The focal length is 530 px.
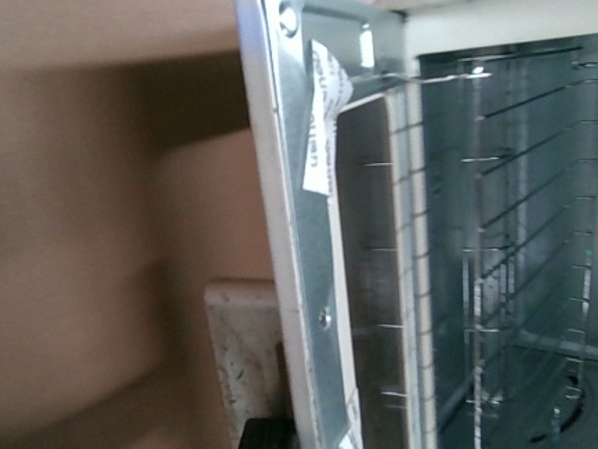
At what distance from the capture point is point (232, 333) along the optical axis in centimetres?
15.3

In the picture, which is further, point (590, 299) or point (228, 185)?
point (590, 299)

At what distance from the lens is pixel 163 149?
208 millimetres

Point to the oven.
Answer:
(554,272)

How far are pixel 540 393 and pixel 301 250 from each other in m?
0.380

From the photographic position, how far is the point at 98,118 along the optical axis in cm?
18.7

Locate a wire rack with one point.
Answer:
(514, 299)

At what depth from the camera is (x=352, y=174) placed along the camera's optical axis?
0.258 meters

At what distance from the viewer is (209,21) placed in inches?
8.71

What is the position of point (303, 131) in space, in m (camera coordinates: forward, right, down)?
(0.131, 0.001, -0.022)

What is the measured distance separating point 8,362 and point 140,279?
2.07 inches

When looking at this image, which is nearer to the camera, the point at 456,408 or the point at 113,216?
the point at 113,216

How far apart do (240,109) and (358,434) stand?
0.479 feet

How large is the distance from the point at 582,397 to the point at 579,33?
32.7cm

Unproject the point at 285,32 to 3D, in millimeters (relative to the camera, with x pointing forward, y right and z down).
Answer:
(126, -3, -44)

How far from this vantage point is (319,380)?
0.448 ft

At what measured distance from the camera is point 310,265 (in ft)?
0.437

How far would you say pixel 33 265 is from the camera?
0.173 m

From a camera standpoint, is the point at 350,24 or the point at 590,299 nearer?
the point at 350,24
